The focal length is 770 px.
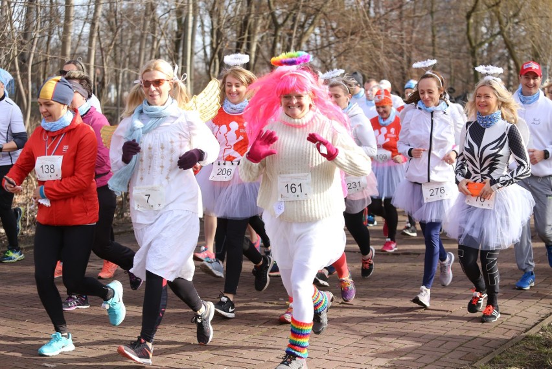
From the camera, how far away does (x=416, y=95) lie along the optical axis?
707cm

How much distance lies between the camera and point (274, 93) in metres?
5.16

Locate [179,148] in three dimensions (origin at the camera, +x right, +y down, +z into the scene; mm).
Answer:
(-640, -241, 5129)

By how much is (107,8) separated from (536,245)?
8.89 metres

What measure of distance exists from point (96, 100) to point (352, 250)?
3834 mm

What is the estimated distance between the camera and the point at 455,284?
24.5 ft

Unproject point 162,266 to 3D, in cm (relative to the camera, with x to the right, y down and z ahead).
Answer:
(-72, 53, 493)

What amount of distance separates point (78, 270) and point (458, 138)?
12.0 ft

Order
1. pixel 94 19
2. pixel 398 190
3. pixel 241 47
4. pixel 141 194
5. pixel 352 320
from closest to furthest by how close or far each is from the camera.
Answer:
pixel 141 194 → pixel 352 320 → pixel 398 190 → pixel 94 19 → pixel 241 47

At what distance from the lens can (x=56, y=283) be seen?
7348 mm

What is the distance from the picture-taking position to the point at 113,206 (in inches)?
266

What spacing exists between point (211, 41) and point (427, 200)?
972 centimetres

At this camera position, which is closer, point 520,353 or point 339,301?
point 520,353

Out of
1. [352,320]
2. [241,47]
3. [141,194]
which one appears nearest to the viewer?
[141,194]

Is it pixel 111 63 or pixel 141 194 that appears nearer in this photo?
pixel 141 194

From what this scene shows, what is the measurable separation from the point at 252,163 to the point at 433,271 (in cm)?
237

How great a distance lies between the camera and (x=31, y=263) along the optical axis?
840 cm

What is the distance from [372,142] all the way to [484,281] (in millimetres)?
1643

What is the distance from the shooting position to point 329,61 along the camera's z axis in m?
19.3

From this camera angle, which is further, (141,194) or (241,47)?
(241,47)

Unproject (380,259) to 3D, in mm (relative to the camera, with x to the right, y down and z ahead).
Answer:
(1213, 864, 8945)

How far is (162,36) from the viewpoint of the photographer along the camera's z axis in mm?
14844

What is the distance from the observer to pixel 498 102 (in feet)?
20.0
